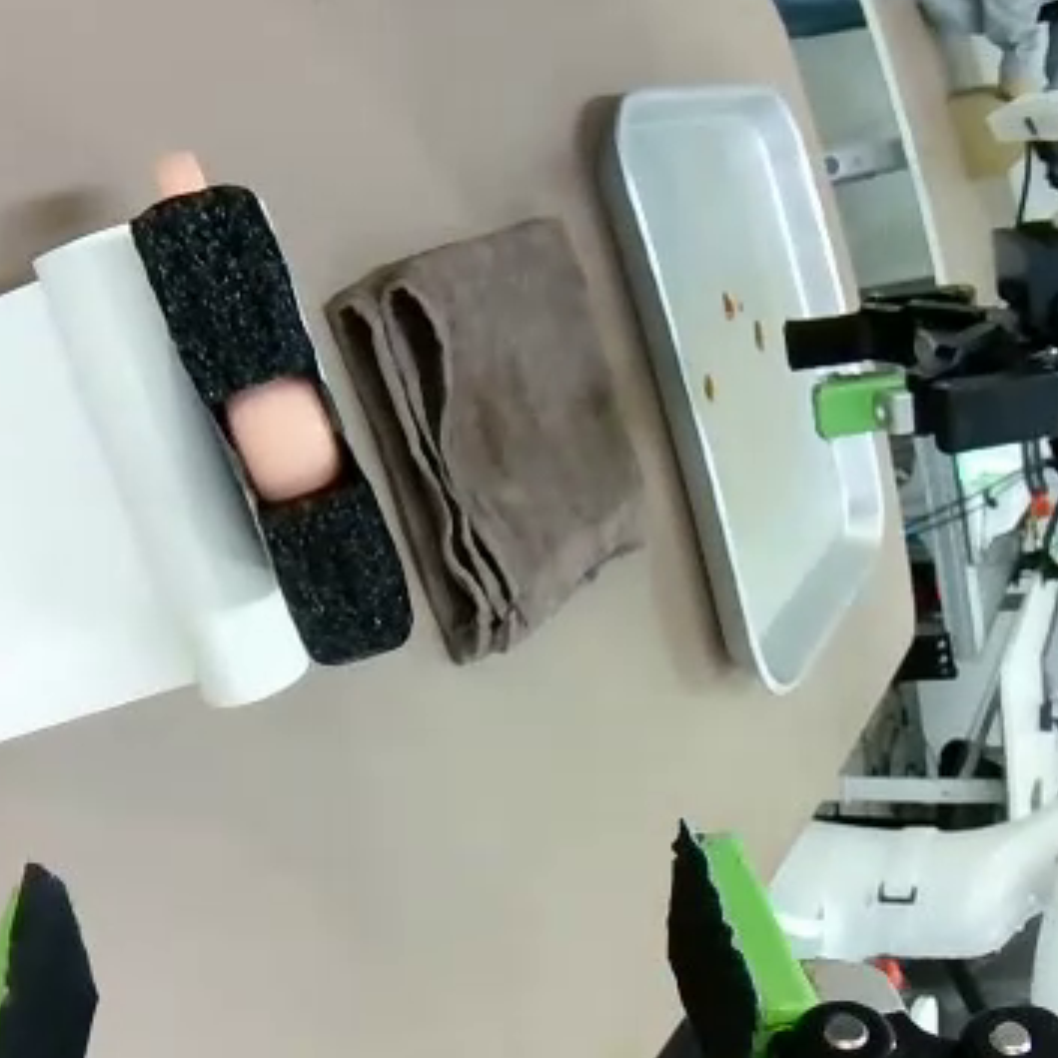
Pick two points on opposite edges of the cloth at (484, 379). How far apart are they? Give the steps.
Physical span ~ 16.0 cm
Endpoints: (439, 251), (563, 601)
Apparent span = sqrt((563 - 439)**2 + (601 - 251)**2) = 371 px
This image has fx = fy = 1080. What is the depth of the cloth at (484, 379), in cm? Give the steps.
Distance from the camera = focal length * physical span / apparent span = 1080 * 16.0 / 371 = 46.6 cm
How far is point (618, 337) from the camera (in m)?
0.549
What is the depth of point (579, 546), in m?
0.483
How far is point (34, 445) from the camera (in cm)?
23.8
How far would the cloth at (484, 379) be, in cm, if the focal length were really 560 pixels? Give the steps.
Distance from the camera = focal length * physical span / apparent span = 560 * 16.0 / 371 = 24.2 cm
